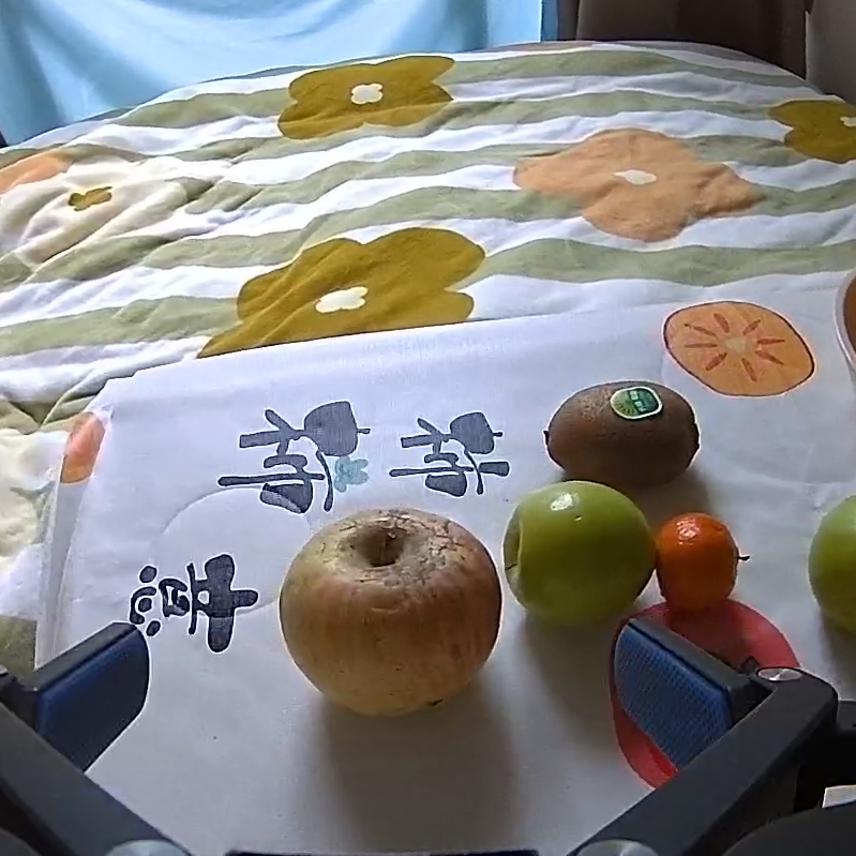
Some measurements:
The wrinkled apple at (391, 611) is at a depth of 0.238 m.
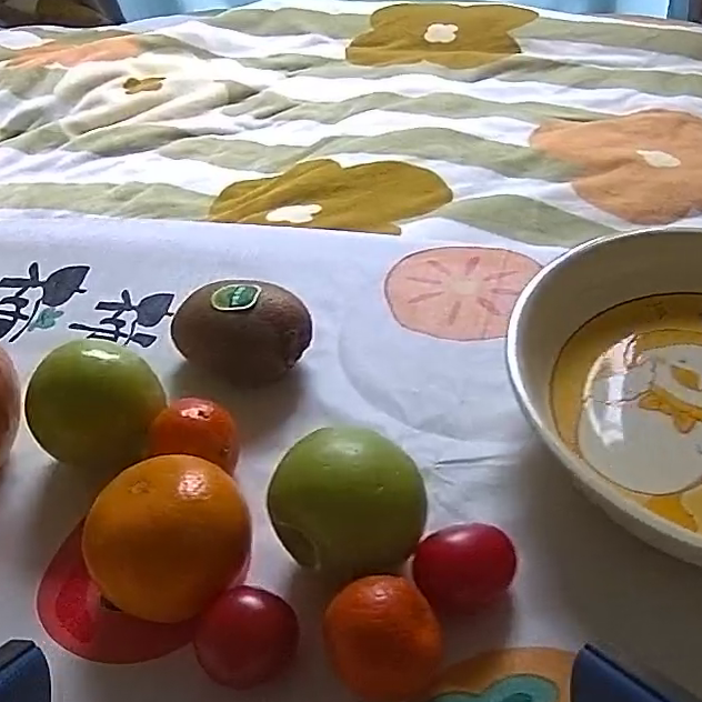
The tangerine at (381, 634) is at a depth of 0.237 m.
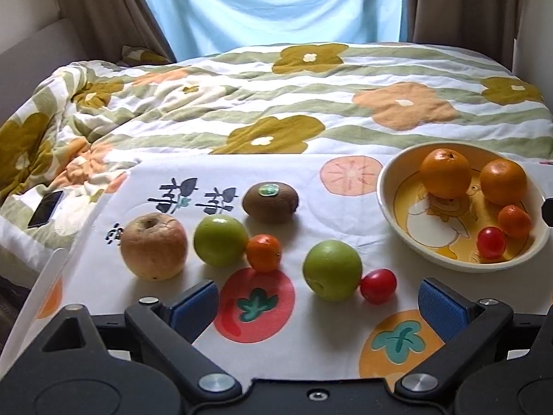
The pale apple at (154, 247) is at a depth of 0.294 m.
